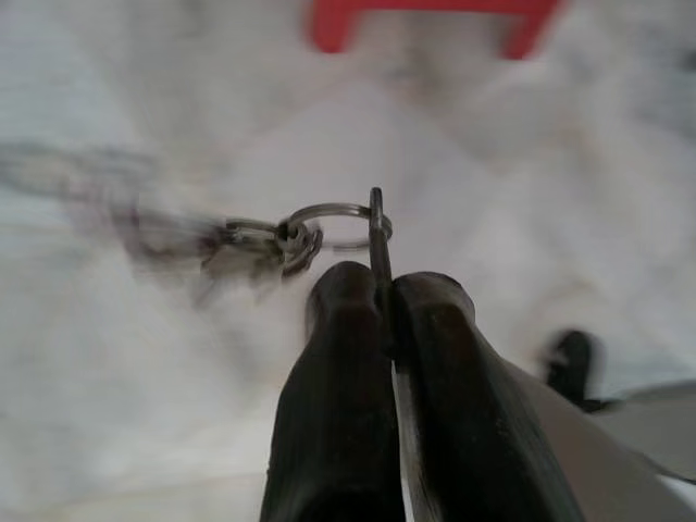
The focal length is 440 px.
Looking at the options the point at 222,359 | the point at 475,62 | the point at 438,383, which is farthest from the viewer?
the point at 475,62

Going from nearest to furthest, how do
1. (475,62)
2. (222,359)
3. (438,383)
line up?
(438,383) → (222,359) → (475,62)

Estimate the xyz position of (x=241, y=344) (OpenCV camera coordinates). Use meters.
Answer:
(-0.151, 0.117, 0.607)

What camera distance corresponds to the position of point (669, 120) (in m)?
0.807

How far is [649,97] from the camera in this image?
2.645ft

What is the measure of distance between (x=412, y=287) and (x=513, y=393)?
2.8 centimetres

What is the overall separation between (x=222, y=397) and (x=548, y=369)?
0.462 m

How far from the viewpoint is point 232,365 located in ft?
1.994

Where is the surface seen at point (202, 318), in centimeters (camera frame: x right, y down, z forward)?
(-20.5, 8.1, 60.7)

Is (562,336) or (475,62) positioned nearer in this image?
(562,336)

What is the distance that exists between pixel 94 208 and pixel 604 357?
0.762 meters

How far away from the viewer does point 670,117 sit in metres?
0.807

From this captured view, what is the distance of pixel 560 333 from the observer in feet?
2.088

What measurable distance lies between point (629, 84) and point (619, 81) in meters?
0.020

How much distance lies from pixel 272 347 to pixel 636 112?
76.4 centimetres

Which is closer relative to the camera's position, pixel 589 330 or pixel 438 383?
pixel 438 383

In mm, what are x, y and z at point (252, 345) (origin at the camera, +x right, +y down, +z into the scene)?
(-136, 118, 607)

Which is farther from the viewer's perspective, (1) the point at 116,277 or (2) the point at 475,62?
(2) the point at 475,62

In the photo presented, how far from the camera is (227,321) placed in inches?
23.85

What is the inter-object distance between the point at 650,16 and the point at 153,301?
990 mm

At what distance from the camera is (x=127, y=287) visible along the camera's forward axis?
0.611 meters

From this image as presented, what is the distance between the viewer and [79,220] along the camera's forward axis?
0.613 metres

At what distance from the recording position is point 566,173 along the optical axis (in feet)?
2.439
